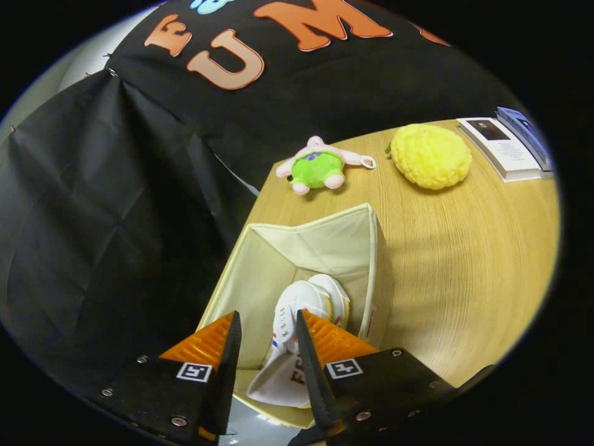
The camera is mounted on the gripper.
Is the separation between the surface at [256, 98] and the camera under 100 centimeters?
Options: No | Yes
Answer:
Yes
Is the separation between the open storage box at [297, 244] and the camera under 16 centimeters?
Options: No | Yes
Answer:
No
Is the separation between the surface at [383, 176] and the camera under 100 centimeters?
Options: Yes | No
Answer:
Yes
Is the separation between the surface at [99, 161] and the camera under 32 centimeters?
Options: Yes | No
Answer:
No
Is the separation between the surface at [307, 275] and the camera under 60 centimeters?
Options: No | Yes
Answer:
Yes
